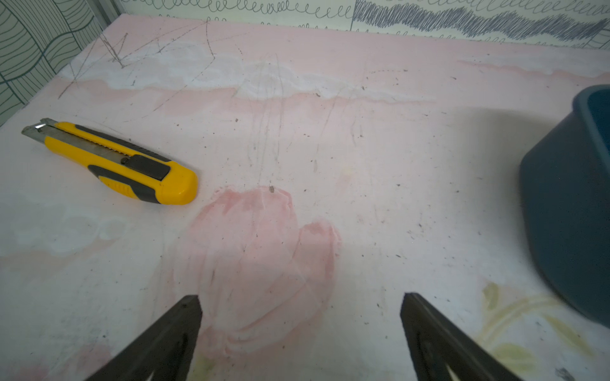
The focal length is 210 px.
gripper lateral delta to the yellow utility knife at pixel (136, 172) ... 11.9 cm to the left
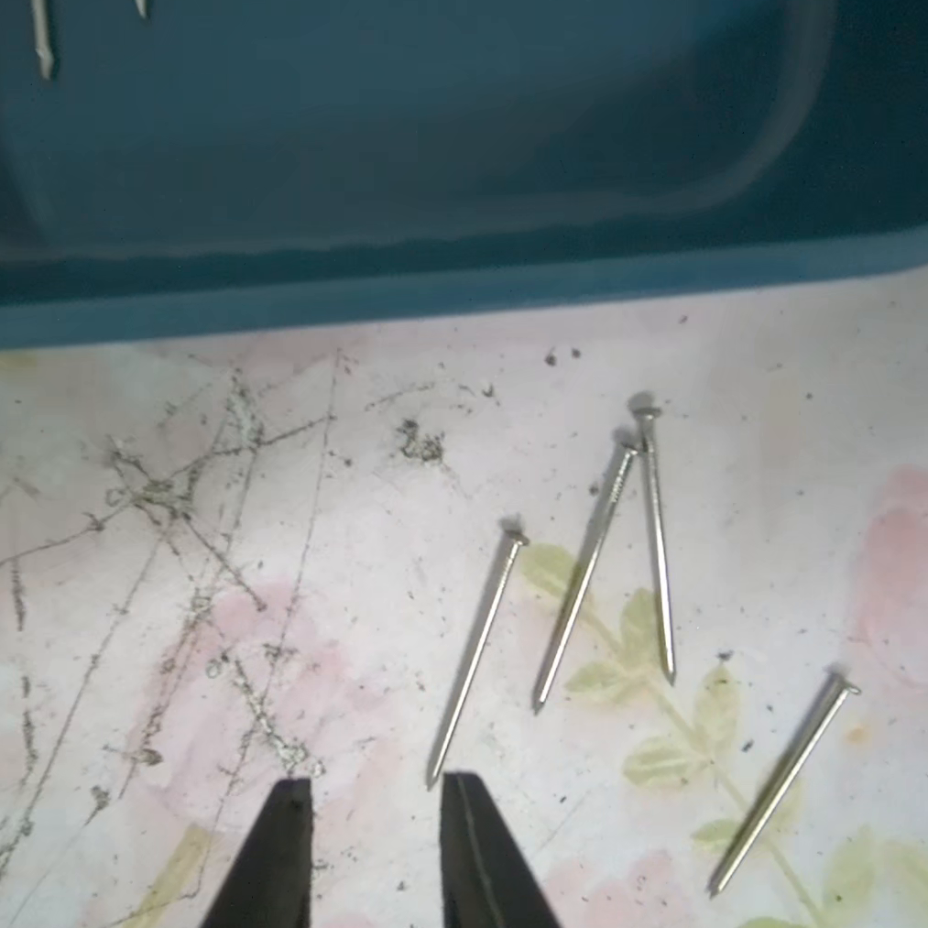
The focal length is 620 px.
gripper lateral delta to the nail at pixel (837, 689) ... 13.1 cm to the right
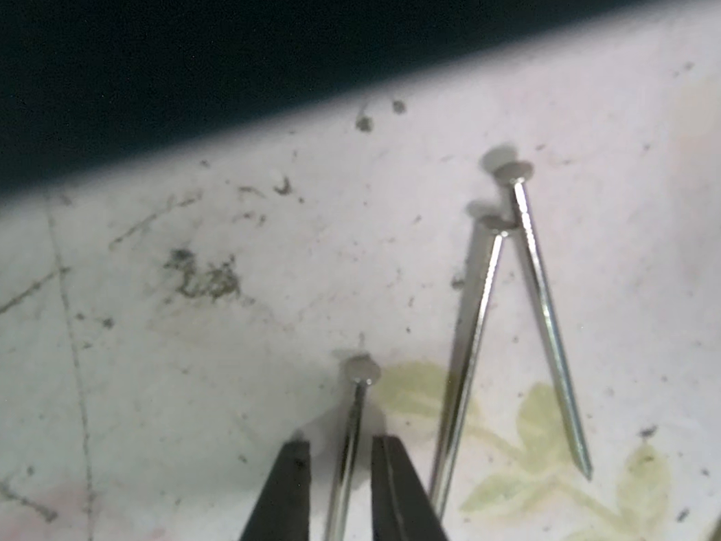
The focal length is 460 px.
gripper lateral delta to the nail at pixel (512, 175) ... 3.0 cm to the right
